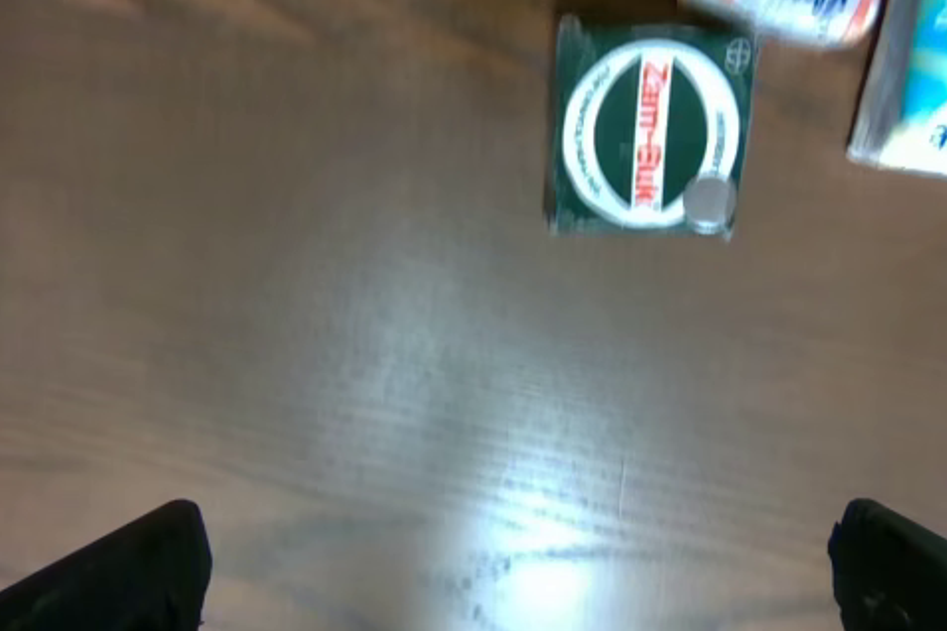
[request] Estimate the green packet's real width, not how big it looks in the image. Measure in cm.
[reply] 5.9 cm.
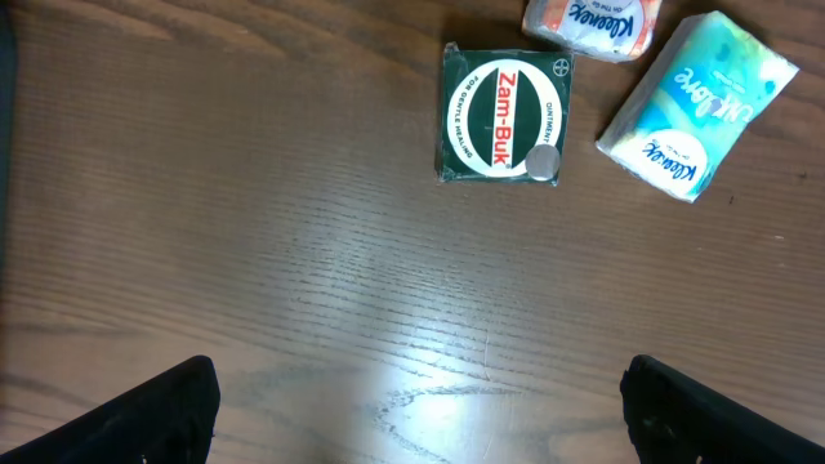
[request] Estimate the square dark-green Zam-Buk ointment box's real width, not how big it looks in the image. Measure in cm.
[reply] 5.9 cm.
